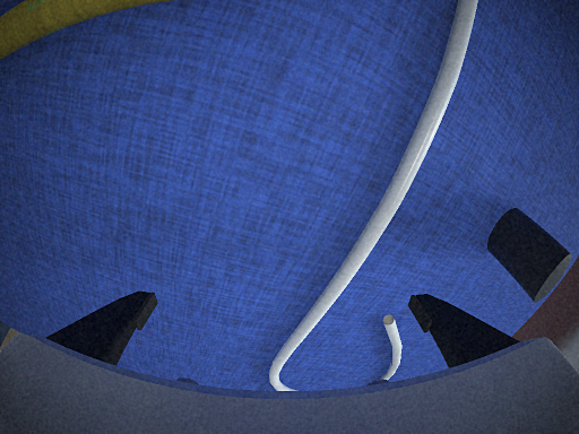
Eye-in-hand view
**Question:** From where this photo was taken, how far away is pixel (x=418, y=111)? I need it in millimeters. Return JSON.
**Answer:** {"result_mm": 71}

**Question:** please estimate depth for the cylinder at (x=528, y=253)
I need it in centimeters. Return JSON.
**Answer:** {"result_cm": 8.1}

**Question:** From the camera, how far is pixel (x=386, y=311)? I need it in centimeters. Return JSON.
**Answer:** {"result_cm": 12.7}

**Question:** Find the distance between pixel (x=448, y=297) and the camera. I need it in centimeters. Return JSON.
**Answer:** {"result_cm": 13.3}

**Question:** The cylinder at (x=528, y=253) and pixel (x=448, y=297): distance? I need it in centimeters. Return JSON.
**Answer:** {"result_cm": 6.3}

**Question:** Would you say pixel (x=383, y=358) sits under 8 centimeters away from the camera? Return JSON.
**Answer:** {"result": false}

